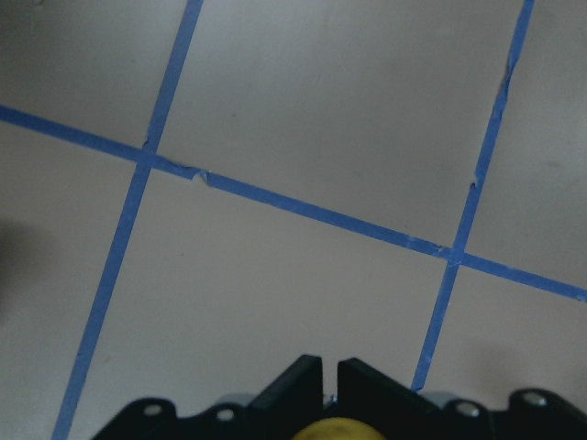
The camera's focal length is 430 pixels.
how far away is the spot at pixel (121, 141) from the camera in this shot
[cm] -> About 29.4 cm
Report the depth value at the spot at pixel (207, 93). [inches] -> About 11.9 in
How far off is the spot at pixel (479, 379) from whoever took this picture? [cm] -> About 33.0 cm
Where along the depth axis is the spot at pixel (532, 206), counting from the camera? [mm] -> About 335 mm
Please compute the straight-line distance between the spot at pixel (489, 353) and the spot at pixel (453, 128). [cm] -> About 17.6 cm
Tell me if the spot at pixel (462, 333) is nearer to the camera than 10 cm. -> No
